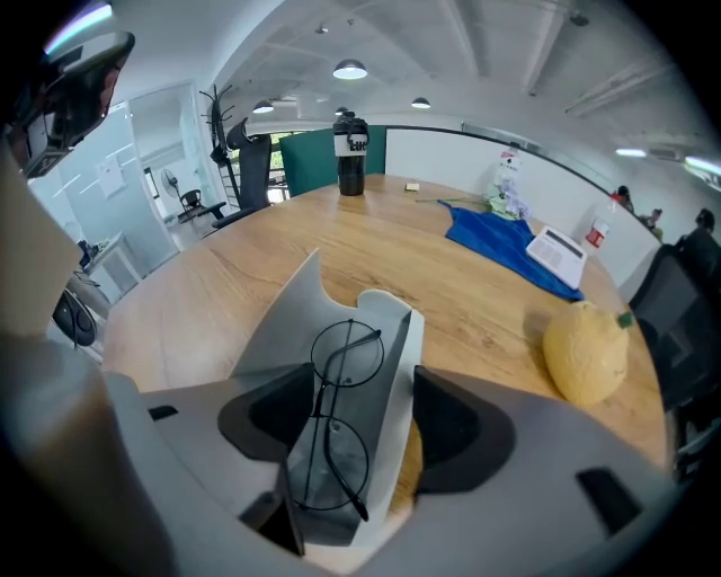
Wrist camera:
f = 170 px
Input: The wooden table seen at (474, 303) or the blue cloth seen at (496, 243): which one is nearer the camera?
Output: the wooden table
Input: Find the depth of the black bottle seen at (352, 138). I need it in m.
Output: 0.324 m
Input: Quick one: the spot at pixel (498, 228) nearer the lens than the spot at pixel (459, 265)? (Y/N)
Output: N
Input: What's the extra depth of the spot at pixel (404, 156) beyond the spot at pixel (316, 308)? I need it in m.
Output: 0.458 m
